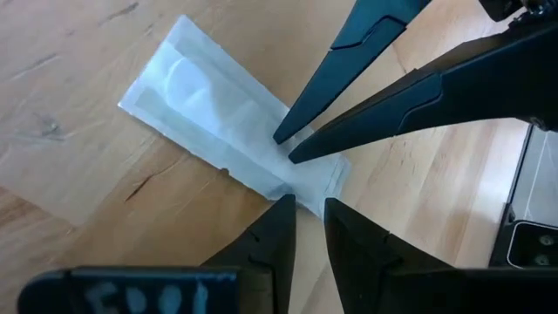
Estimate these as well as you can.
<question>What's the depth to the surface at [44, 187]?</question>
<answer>roughly 65mm</answer>
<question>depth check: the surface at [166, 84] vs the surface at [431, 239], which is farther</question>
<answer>the surface at [431, 239]</answer>
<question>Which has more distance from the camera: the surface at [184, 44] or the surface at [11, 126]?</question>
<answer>the surface at [184, 44]</answer>
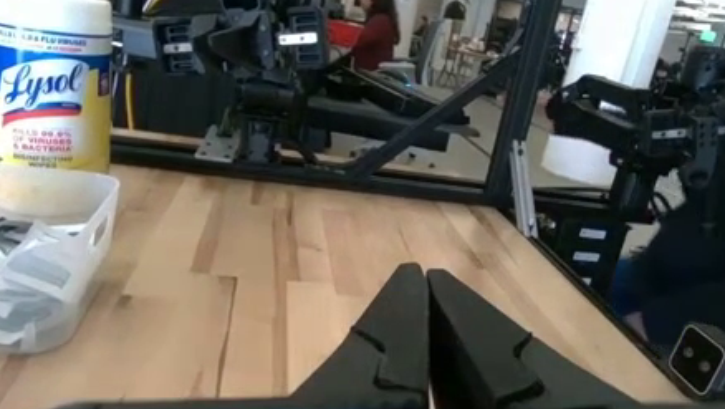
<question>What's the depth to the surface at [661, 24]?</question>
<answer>roughly 2932mm</answer>
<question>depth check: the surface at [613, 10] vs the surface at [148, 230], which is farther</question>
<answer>the surface at [613, 10]</answer>
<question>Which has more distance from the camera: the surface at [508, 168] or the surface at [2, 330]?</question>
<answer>the surface at [508, 168]</answer>
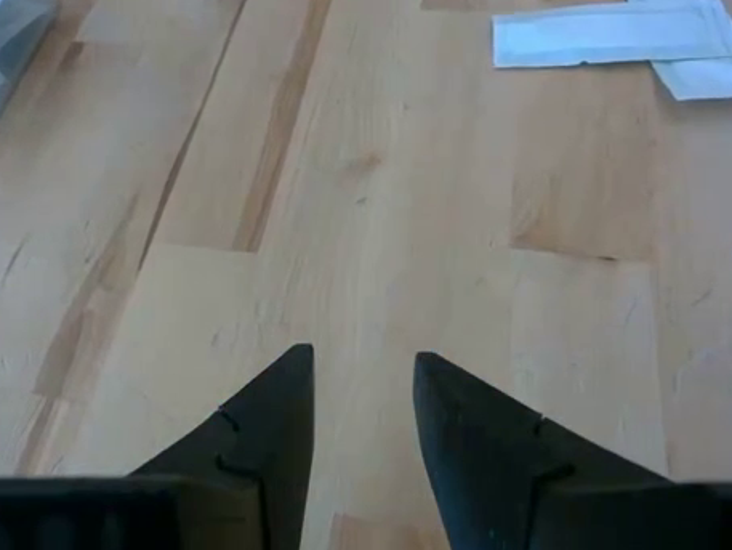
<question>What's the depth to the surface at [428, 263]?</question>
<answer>roughly 180mm</answer>
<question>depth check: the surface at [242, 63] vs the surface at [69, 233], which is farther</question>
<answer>the surface at [242, 63]</answer>
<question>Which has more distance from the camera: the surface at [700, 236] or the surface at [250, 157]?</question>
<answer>the surface at [250, 157]</answer>
